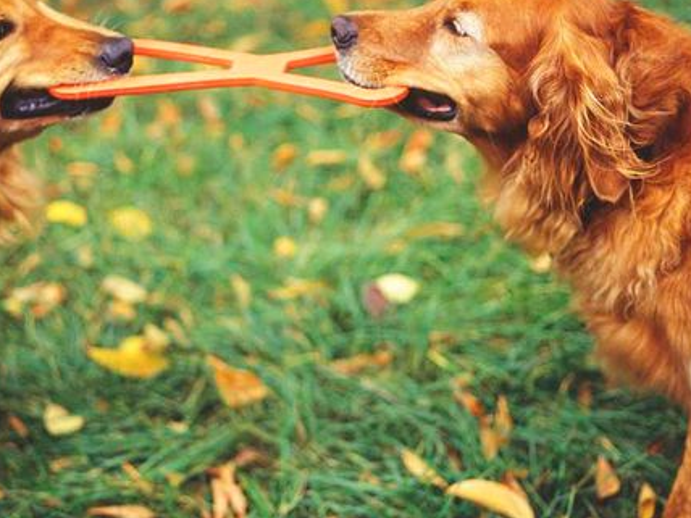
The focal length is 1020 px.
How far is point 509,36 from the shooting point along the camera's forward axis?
2844mm

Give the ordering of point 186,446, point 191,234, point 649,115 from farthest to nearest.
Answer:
point 191,234 → point 186,446 → point 649,115

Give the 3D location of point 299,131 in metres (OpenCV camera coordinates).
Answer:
(-0.23, -0.63, 5.02)

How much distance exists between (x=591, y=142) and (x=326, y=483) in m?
1.45

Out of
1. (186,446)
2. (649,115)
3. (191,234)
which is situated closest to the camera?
(649,115)

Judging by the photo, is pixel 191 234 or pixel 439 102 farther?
pixel 191 234

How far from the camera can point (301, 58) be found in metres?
3.32

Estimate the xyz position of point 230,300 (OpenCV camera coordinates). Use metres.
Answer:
(-0.48, 0.17, 4.18)

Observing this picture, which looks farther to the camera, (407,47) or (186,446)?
(186,446)

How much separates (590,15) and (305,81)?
33.1 inches

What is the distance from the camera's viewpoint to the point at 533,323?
13.1 feet

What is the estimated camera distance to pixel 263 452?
11.8 ft

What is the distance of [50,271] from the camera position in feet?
13.8

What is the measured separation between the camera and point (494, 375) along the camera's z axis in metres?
3.79

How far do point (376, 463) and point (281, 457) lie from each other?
0.33 metres

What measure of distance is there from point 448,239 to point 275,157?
3.25 feet

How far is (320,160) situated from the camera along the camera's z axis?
4830 mm

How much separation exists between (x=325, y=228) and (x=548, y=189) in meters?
1.78

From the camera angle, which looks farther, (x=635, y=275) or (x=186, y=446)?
(x=186, y=446)

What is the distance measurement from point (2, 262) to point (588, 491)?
8.24 feet

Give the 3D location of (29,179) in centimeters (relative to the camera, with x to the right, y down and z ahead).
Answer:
(-99, -25, 313)

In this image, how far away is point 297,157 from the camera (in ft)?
16.1

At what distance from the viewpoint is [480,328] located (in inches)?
156
